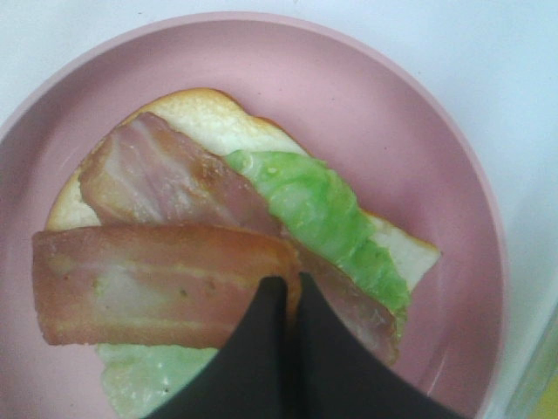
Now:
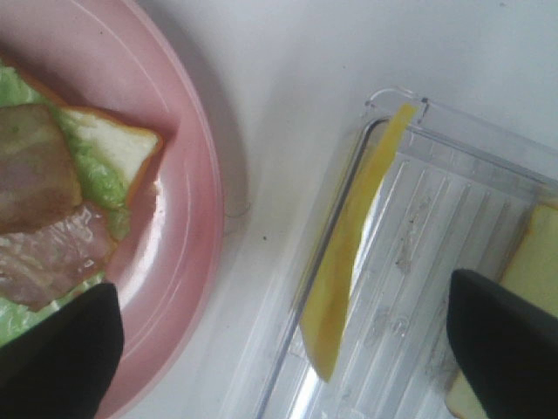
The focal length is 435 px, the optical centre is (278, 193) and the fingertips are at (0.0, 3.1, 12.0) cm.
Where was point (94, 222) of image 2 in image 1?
[382, 328]
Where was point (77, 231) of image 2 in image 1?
[364, 336]
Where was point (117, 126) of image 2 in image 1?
[407, 236]
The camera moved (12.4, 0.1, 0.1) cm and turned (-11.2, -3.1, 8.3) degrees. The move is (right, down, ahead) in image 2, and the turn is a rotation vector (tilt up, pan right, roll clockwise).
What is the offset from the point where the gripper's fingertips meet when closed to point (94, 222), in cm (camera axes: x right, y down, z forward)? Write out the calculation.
Same point in image 1: (382, 328)
Lens distortion: small
Corrected for the turn = (382, 328) rotated by (11.2, 3.1, -8.3) degrees = (415, 223)
Shift in x = 415 - 94 = 321 px
Pixels from centre = 415 - 278 = 137 px
Depth = (focal length * move right - pixels from centre * move ahead) / shift = (435 * 12.4 - 137 * 0.1) / 321 = (5394 - 13.7) / 321 = 5380.3 / 321 = 16.8 cm
Right of the camera = (x - centre x) * depth / focal length = (94 - 278) * 16.8 / 435 = -7.1 cm
Down from the camera = (y - centre y) * depth / focal length = (222 - 193) * 16.8 / 435 = 1.1 cm
Offset = (right, down, depth) - fingertips = (-7.1, 1.1, 16.8) - (0.0, 3.1, 12.0) = (-7.1, -2.0, 4.8) cm
Would closing now pinch that exact spot? no
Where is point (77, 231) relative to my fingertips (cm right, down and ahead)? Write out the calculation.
Same point in image 1: (364, 336)
Lens distortion: small
Corrected for the turn = (364, 336) rotated by (11.2, 3.1, -8.3) degrees = (398, 233)
Shift in x = 398 - 77 = 321 px
Pixels from centre = 398 - 278 = 120 px
Depth = (focal length * move right - pixels from centre * move ahead) / shift = (435 * 12.4 - 120 * 0.1) / 321 = (5394 - 12) / 321 = 5382 / 321 = 16.8 cm
Right of the camera = (x - centre x) * depth / focal length = (77 - 278) * 16.8 / 435 = -7.8 cm
Down from the camera = (y - centre y) * depth / focal length = (231 - 193) * 16.8 / 435 = 1.5 cm
Offset = (right, down, depth) - fingertips = (-7.8, 1.5, 16.8) - (0.0, 3.1, 12.0) = (-7.8, -1.6, 4.8) cm
Would closing now pinch that exact spot? no
